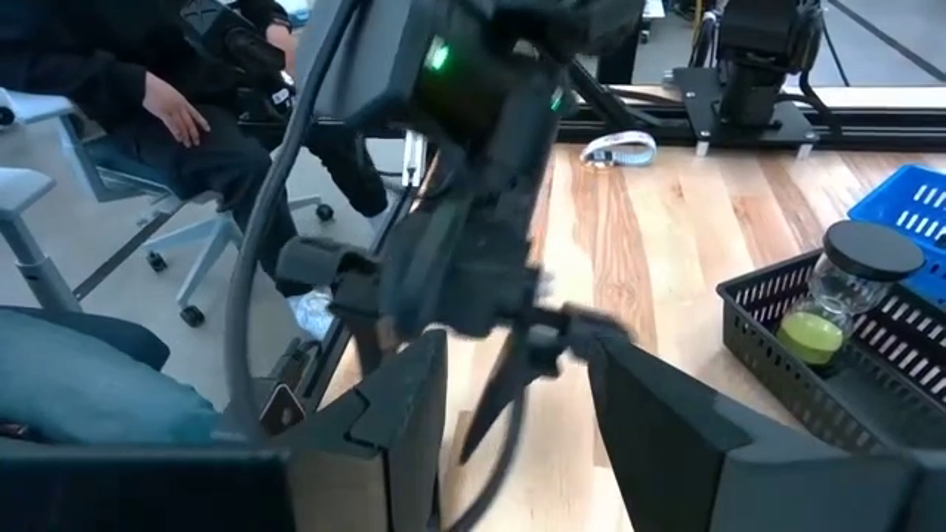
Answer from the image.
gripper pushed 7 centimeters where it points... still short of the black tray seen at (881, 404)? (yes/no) yes
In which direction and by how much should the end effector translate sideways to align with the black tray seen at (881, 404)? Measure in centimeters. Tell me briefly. I'd say 25.0 centimeters right.
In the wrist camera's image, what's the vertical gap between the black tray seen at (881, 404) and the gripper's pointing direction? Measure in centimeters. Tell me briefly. Moving 13.3 centimeters down aligns it.
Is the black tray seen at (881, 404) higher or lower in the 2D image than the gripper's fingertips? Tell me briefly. The black tray seen at (881, 404) is lower in the 2D image.
